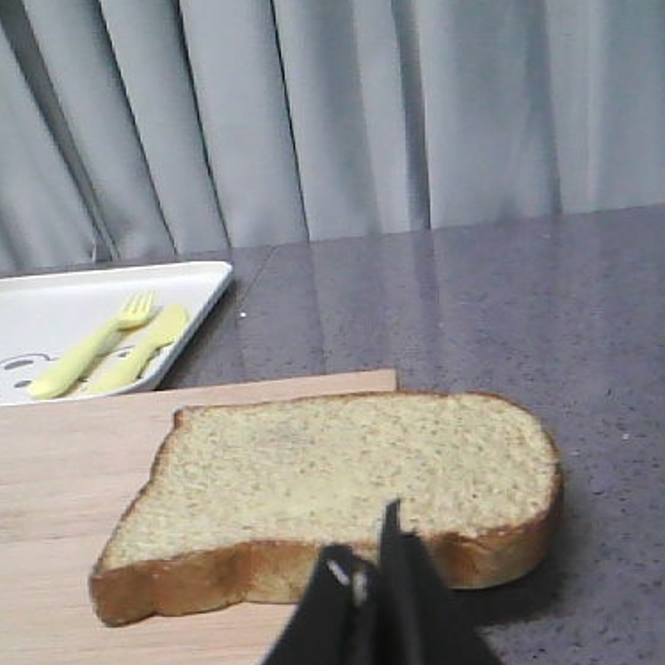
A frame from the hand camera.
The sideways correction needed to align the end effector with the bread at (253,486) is 0.04m left.
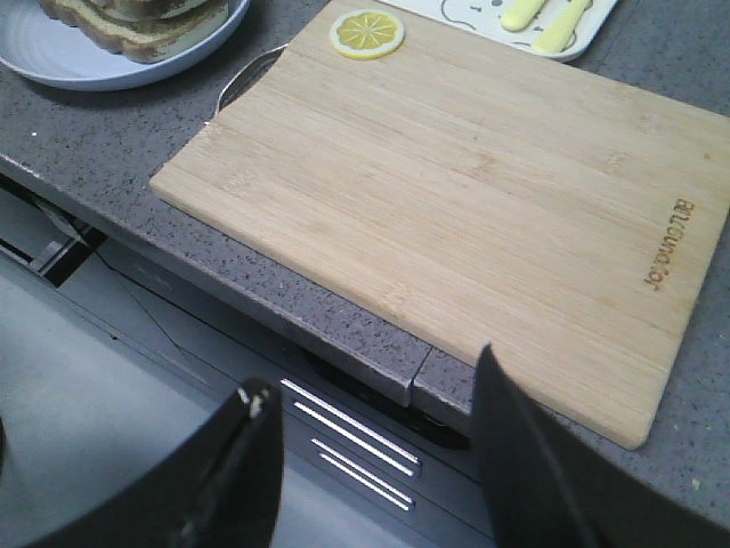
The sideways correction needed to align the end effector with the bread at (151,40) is 0.17m left.
